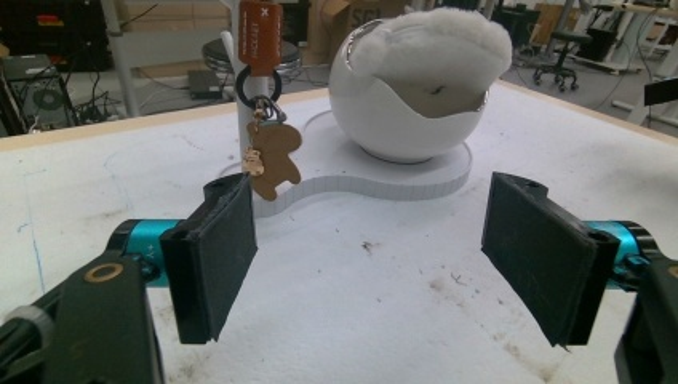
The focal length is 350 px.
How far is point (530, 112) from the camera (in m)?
0.51
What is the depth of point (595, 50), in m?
3.55
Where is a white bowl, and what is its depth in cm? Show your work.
Location: (402, 136)
Edge pixels: (335, 60), (458, 143)
Size in the image = sqrt((458 - 335)^2 + (143 - 60)^2) = 148 px
Actual size: about 12.1 cm
Distance from the camera = focal length * actual size / size in the image = 350 * 12.1 / 148 = 28.6 cm
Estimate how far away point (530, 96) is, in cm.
57.8
